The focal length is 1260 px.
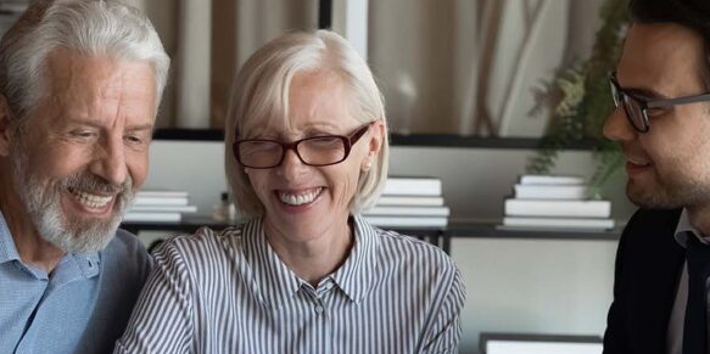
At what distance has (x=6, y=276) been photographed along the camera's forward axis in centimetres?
202

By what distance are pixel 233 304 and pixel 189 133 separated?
6.46 ft

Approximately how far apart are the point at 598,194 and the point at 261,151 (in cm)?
201

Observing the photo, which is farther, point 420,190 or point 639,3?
point 420,190

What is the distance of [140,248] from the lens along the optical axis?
2247mm

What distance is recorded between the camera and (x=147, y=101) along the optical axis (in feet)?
6.72

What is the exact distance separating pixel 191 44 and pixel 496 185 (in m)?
1.07

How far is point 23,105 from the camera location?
6.68ft

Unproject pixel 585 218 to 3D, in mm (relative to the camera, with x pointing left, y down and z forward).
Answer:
(-686, 124, 3766)

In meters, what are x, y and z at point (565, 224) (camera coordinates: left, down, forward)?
(-0.63, 0.14, 3.75)

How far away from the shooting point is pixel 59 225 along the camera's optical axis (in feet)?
6.53

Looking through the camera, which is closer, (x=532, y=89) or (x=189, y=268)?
(x=189, y=268)

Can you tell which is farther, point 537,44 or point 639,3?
point 537,44

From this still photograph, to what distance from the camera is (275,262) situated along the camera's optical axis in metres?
2.03

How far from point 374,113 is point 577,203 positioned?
1836mm

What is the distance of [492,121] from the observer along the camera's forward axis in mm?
4043

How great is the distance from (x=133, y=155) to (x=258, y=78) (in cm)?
25

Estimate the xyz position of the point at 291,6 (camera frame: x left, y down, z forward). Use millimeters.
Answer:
(201, -541, 3992)

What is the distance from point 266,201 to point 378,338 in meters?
0.29

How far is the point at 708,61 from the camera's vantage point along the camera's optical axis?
1.91 metres

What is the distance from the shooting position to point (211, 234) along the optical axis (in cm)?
210
